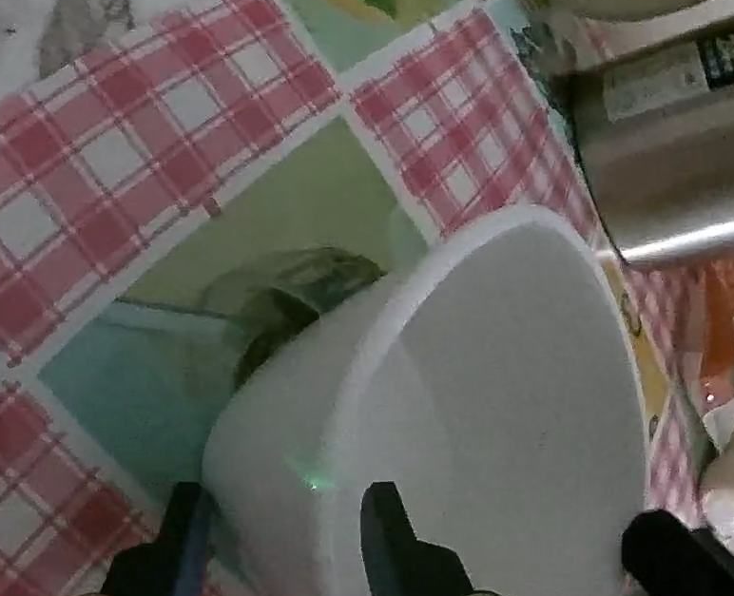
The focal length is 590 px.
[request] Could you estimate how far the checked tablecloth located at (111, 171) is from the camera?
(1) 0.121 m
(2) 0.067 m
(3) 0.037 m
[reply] (1)
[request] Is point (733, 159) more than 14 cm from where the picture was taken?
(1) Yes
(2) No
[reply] (1)
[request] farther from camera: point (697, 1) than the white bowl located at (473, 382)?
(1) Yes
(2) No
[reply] (1)
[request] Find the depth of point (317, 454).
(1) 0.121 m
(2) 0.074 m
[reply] (2)
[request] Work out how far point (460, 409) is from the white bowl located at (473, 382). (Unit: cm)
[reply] 1.1 cm
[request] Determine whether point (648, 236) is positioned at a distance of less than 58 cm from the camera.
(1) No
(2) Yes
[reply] (2)
